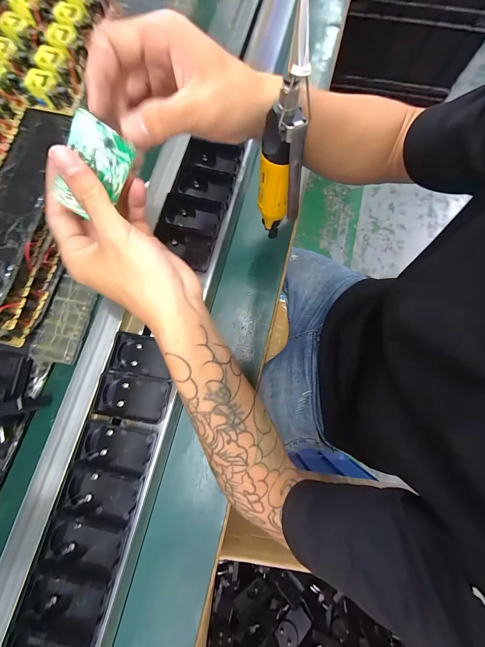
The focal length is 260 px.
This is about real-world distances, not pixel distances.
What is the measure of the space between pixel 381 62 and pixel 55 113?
1.352m

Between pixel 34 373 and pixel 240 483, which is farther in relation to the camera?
pixel 34 373

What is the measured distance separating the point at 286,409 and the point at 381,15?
55.02 inches

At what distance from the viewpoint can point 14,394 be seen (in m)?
0.303

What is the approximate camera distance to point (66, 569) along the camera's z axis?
0.744 ft

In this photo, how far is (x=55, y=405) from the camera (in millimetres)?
325

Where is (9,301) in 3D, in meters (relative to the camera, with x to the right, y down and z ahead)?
(-0.257, -0.025, 0.283)

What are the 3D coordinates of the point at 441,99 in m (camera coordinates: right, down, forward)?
(0.859, -0.964, 1.108)

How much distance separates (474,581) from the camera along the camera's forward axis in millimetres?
133

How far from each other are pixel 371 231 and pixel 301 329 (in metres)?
0.916

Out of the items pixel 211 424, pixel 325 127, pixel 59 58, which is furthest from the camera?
pixel 59 58

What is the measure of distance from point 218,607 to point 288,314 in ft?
2.073

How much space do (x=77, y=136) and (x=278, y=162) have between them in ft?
0.466

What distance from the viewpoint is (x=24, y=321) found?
1.022 feet

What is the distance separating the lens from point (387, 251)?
1180 millimetres

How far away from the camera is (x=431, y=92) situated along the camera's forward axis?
3.609 ft

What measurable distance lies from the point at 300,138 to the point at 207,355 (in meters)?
0.175

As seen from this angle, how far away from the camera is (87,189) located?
0.169 m

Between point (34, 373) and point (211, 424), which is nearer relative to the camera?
point (211, 424)

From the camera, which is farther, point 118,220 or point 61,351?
point 61,351

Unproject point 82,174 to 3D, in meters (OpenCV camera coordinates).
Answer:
(-0.104, -0.097, 0.167)

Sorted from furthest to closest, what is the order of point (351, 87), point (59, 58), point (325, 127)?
point (351, 87), point (59, 58), point (325, 127)

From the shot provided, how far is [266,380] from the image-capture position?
0.520m
